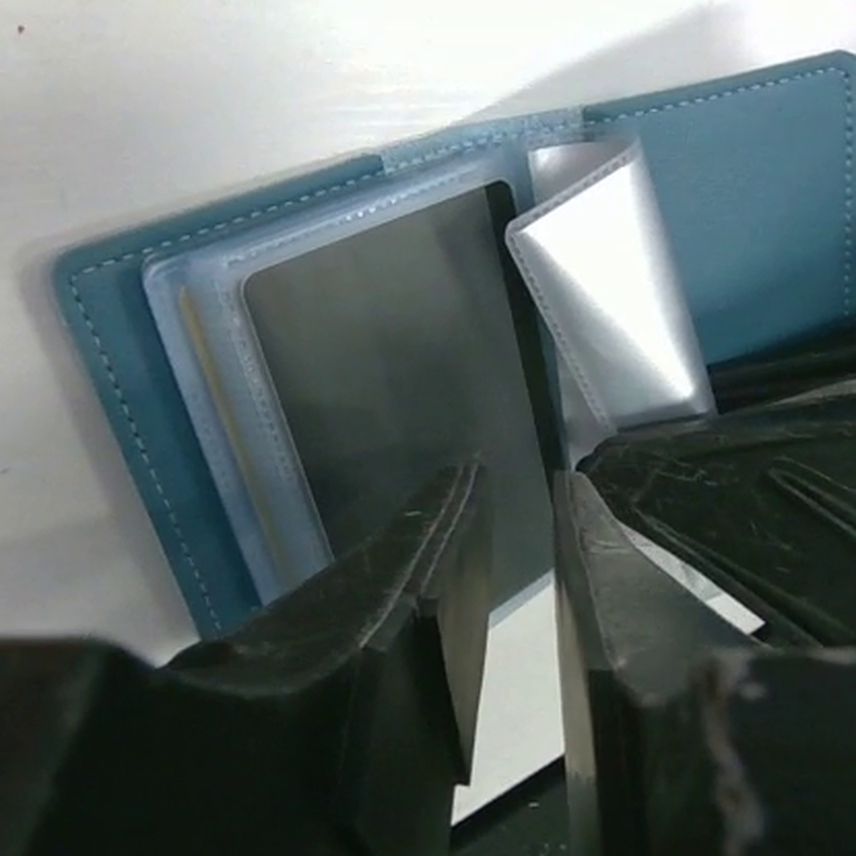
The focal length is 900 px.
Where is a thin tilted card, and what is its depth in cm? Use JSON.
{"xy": [609, 304], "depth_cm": 16.7}
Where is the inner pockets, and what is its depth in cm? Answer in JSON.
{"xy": [201, 366], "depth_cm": 14.2}
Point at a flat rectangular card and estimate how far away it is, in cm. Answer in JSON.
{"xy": [382, 376], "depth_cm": 16.4}
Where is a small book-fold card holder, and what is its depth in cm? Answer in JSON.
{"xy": [733, 190], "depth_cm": 19.3}
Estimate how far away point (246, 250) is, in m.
0.141
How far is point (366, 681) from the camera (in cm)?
6.5
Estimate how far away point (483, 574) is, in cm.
14.4
